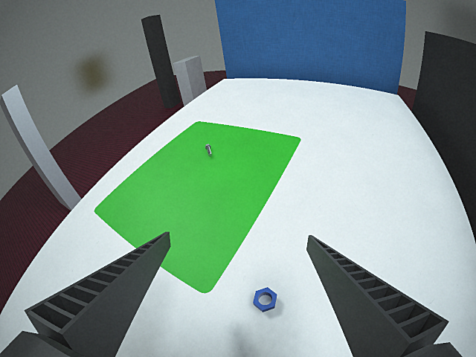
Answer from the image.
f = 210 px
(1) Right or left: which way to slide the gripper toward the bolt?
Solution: Left
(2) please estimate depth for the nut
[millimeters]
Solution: Around 164 millimetres
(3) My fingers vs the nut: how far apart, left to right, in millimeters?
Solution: 21 millimetres right
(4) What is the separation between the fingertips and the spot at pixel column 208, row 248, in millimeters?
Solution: Around 84 millimetres
